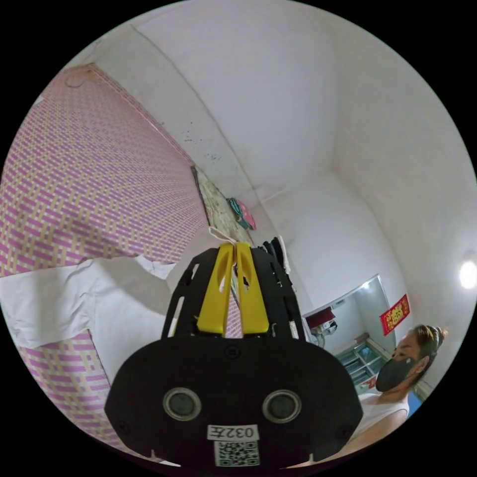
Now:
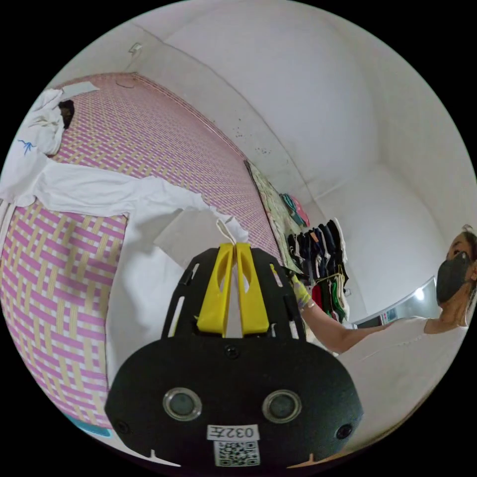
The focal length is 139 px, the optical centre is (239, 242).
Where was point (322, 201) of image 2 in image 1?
[270, 205]
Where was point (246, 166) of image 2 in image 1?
[193, 172]
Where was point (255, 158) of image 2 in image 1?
[203, 163]
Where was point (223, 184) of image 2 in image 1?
[161, 213]
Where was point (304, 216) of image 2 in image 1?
[251, 219]
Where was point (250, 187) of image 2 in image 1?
[193, 201]
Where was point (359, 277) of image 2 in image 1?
[303, 275]
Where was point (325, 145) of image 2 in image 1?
[277, 153]
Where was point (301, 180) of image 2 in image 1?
[249, 185]
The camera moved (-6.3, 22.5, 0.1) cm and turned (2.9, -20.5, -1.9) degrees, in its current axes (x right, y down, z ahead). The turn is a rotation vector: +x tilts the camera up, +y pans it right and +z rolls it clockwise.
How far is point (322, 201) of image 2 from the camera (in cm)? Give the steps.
Same point in image 1: (270, 205)
Lens distortion: too large to triangulate
Depth by eye ≈ 241.4 cm
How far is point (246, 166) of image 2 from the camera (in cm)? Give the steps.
Same point in image 1: (193, 172)
Lens distortion: too large to triangulate
Depth by eye ≈ 167.4 cm
